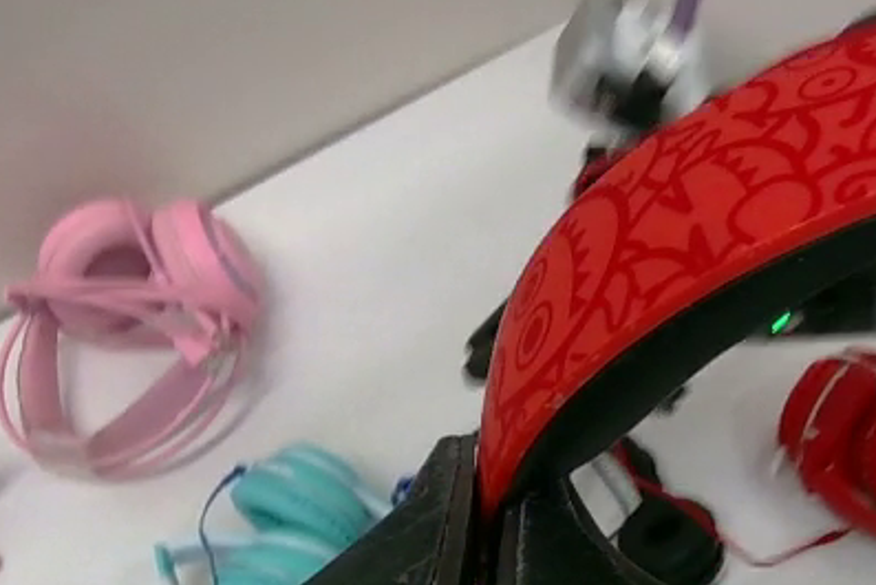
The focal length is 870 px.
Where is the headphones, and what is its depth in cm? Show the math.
Location: (129, 277)
Endpoints: (107, 478), (147, 212)
Size in pixels = √((147 − 107)² + (478 − 212)²) = 269 px
Real size ≈ 19.4 cm
Depth = focal length × real size ÷ size in pixels = 870 × 19.4 ÷ 269 = 62.7 cm
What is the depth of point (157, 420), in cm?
59.3
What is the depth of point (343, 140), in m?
0.821
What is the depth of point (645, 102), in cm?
27.2
